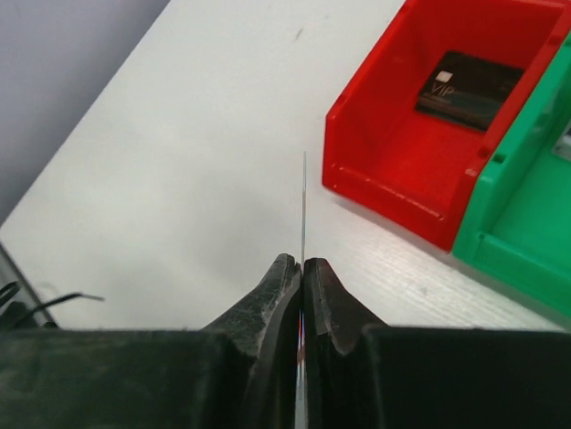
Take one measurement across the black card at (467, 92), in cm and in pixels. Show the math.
Actual size ≈ 6.2 cm
Opposite edges: (458, 124), (479, 57)
Size in pixels = √((479 − 458)² + (124 − 57)²) = 70 px
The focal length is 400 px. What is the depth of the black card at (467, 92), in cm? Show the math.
Depth = focal length × actual size / size in pixels = 400 × 6.2 / 70 = 35.4 cm
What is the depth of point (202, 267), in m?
0.39
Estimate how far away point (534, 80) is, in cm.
24.3
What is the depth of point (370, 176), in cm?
30.3
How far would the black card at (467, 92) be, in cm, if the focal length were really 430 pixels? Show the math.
Depth = focal length × actual size / size in pixels = 430 × 6.2 / 70 = 38.1 cm
